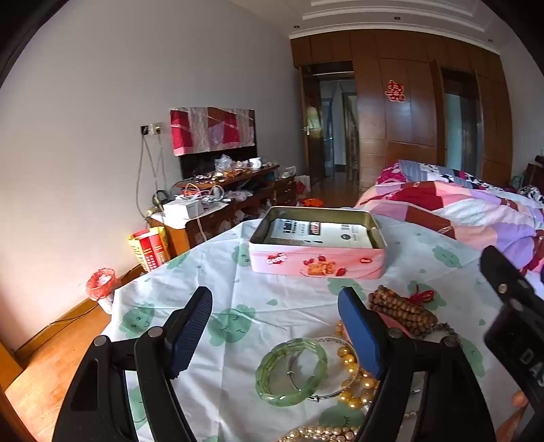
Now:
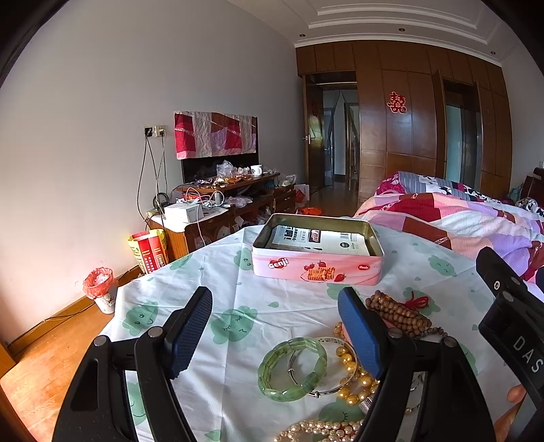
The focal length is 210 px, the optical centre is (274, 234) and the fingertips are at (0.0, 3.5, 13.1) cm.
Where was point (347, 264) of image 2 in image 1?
[349, 258]
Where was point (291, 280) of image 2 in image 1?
[290, 276]
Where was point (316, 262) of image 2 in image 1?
[316, 256]
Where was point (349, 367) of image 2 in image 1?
[351, 369]
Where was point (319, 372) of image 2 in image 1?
[318, 375]
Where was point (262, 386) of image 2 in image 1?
[260, 391]
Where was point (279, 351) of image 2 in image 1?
[277, 353]
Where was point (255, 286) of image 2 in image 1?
[254, 283]
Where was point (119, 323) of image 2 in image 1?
[116, 326]
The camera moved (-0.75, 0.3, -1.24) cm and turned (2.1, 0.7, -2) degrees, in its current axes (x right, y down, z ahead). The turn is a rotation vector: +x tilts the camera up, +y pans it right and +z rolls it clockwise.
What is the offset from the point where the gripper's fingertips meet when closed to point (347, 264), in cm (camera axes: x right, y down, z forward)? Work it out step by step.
Match in image 1: (349, 258)
Lens distortion: small
Without the rotation = (349, 258) rotated by (-2.1, -0.7, 2) degrees = (345, 268)
Disparity in y = 268 - 264 = 4 px, too small to triangulate
Estimated depth: about 27.6 cm
Right of the camera: about 10.2 cm
Down from the camera: about 4.2 cm
From the fingertips = (right, down, depth) - fingertips = (10.2, 4.2, 27.6) - (0.0, 3.5, 13.1) = (10.2, 0.7, 14.5) cm
Between the fingers? no
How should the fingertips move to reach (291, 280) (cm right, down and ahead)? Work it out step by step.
Match in image 1: (290, 276)
Lens distortion: small
Without the rotation = (290, 276) rotated by (-2.1, -0.7, 2) degrees = (286, 285)
Disparity in x = 286 - 291 = -5 px, too small to triangulate
Estimated depth: about 30.4 cm
Right of the camera = (x - centre x) * depth / focal length = (291 - 274) * 30.4 / 210 = 2.5 cm
Down from the camera = (y - centre y) * depth / focal length = (280 - 234) * 30.4 / 210 = 6.7 cm
From the fingertips = (right, down, depth) - fingertips = (2.5, 6.7, 30.4) - (0.0, 3.5, 13.1) = (2.5, 3.2, 17.3) cm
Between the fingers? no
